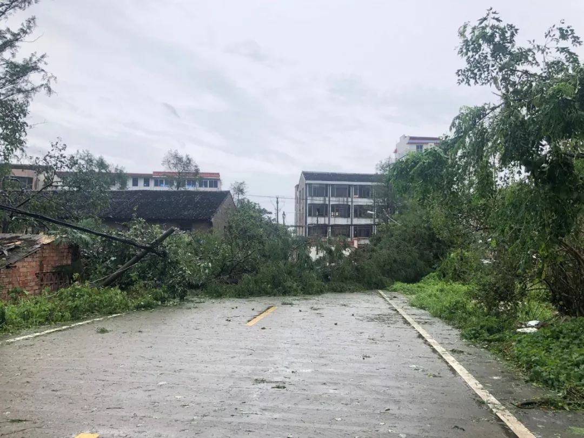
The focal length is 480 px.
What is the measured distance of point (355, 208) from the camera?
61281 mm

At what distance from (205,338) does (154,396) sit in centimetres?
366

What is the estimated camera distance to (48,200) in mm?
18984

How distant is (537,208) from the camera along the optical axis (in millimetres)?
6250

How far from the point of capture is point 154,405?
4.66 m

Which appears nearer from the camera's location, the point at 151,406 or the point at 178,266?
the point at 151,406

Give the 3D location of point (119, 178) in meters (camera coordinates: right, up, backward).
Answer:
(-20.48, 4.85, -56.78)

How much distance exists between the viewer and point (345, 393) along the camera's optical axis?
17.1 feet

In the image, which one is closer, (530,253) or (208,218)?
(530,253)

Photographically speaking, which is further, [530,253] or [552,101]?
[530,253]

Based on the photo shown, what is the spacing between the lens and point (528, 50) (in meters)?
6.61

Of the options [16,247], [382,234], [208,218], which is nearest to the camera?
[16,247]

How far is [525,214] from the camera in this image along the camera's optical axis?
6.41 metres

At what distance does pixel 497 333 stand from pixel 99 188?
62.3 feet

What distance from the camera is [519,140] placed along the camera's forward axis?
19.1 ft

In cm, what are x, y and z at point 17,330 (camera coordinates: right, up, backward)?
(-535, -218, -930)

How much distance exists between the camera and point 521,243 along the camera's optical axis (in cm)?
693

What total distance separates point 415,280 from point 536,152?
59.4 ft

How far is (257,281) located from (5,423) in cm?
1424

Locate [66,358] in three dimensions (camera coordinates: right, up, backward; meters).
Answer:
(-3.17, -1.97, -6.72)

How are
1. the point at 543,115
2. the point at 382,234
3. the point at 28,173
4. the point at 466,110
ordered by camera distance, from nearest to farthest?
the point at 543,115 → the point at 466,110 → the point at 382,234 → the point at 28,173

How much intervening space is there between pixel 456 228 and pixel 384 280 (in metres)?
9.85

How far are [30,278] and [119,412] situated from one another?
1034 centimetres
